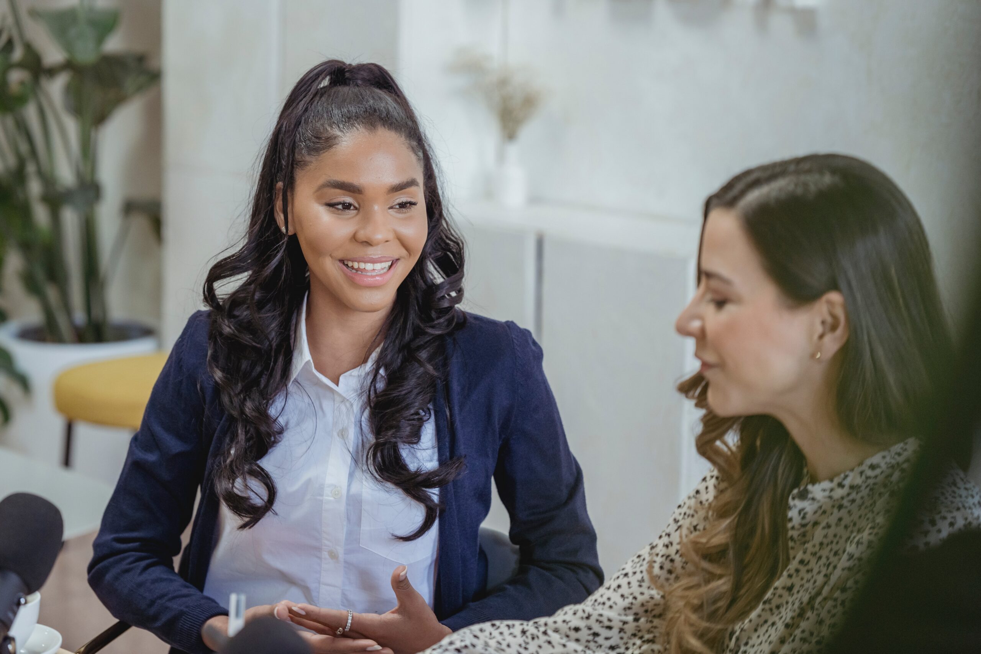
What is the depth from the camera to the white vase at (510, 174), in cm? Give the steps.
Opposite edges: (510, 141), (510, 207)
Physical size parallel to the image plane ≈ 21.5 cm
Apparent size = 207 - 141 = 66 px
Focal length ≈ 950 px
Depth = focal length × physical size / apparent size = 950 × 21.5 / 66 = 309.5 cm
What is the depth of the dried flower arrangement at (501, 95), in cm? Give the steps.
Opposite edges: (459, 50), (520, 130)
Physical size parallel to the image plane ≈ 32.7 cm
Apparent size = √((520 - 459)² + (130 - 50)²) = 101 px
Depth = focal length × physical size / apparent size = 950 × 32.7 / 101 = 307.6 cm
